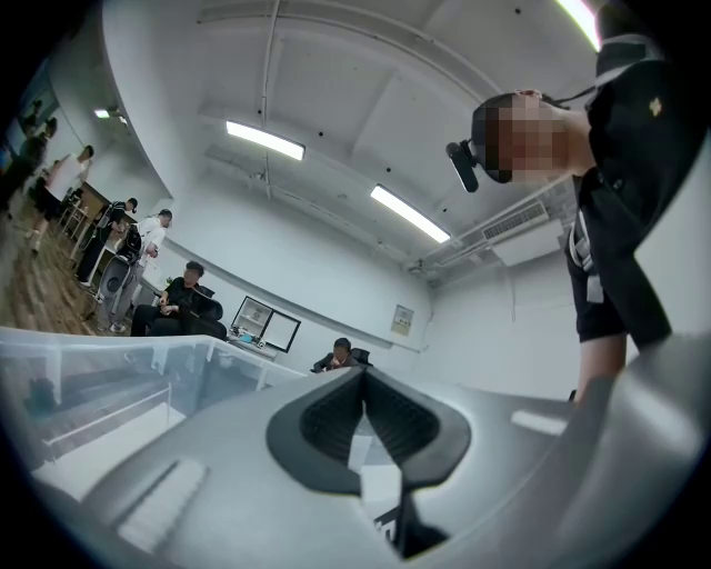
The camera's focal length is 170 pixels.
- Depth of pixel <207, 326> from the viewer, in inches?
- 35.9 in.
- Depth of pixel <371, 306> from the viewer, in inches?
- 120.4 in.
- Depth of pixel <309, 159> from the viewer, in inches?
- 83.3 in.
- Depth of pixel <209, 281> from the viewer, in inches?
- 86.3 in.
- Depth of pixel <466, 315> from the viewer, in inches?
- 104.5 in.
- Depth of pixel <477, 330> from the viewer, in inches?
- 91.3 in.
